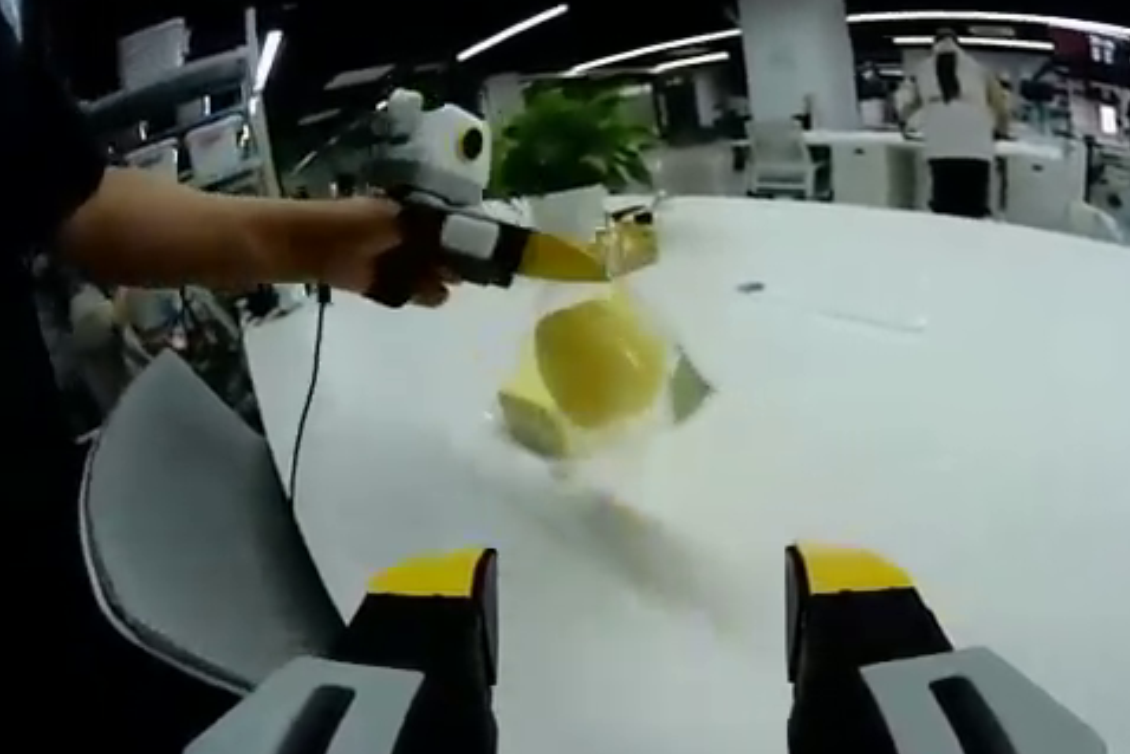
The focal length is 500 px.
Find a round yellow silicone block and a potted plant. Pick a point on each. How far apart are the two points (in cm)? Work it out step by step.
Round yellow silicone block: at (599, 353), depth: about 26.9 cm
Potted plant: at (568, 150), depth: about 86.2 cm
Offset in the image plane: about 35.7 cm
Depth offset = 86.2 - 26.9 = 59.3 cm
Total distance = sqrt(offset in the image plane^2 + depth offset^2) = sqrt(35.7^2 + 59.3^2) = 69.2 cm
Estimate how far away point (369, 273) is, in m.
0.31
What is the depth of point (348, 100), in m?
4.40
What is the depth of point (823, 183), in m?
3.13
